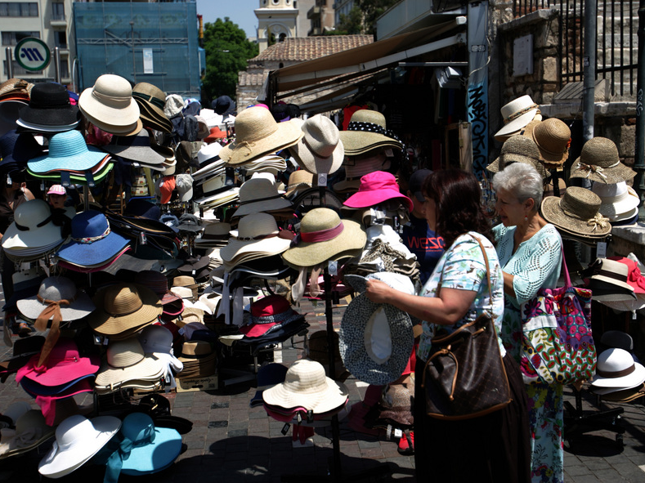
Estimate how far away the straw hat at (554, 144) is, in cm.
462.5
